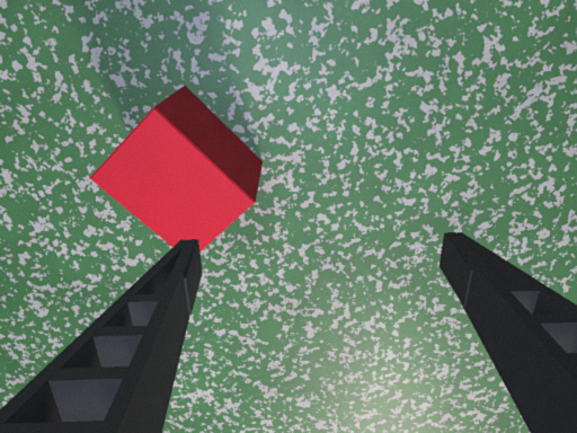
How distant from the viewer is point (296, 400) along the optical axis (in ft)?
0.997

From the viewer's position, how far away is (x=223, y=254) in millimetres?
256

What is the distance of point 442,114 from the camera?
0.222 meters

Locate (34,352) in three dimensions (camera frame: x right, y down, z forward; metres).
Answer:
(-0.164, 0.088, 0.287)

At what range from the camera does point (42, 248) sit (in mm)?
255

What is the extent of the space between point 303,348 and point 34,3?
235 mm

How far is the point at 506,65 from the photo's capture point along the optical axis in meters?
0.212

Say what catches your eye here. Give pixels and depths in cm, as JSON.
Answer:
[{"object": "block", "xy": [183, 171], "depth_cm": 17.7}]

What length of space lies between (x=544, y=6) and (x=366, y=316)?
7.30 inches

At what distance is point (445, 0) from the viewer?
0.656 feet

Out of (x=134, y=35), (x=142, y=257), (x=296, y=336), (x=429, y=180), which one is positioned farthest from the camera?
(x=296, y=336)

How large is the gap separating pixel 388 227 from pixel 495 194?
0.059 meters

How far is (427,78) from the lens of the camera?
0.214 meters

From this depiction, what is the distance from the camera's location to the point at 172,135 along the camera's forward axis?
0.171 meters

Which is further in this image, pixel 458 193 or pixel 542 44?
pixel 458 193

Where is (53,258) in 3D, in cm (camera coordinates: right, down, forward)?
(-13.6, 2.4, 25.7)

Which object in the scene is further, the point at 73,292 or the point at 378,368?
the point at 378,368

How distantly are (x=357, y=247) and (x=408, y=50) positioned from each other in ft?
0.351
